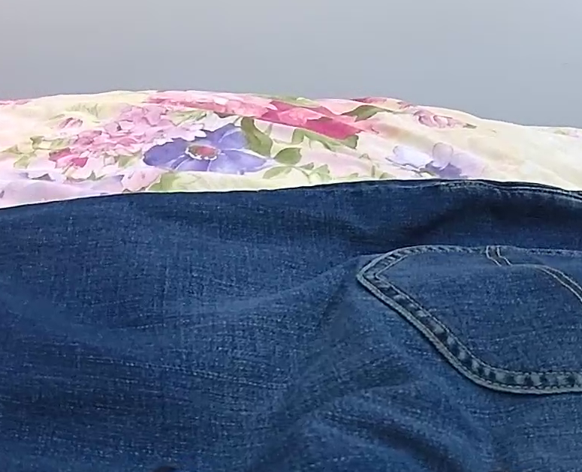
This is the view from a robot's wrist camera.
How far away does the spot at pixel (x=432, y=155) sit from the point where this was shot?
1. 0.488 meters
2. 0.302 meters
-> 1.
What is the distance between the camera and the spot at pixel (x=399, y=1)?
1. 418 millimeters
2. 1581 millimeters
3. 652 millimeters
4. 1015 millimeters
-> 2.
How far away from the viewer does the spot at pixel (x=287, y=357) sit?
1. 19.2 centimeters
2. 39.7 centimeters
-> 1.
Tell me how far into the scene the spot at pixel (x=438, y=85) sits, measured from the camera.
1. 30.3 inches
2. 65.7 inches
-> 2.
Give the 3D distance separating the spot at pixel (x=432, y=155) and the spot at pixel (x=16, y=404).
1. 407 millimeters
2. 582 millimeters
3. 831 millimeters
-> 1.
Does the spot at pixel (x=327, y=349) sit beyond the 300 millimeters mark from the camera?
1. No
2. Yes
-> 1.
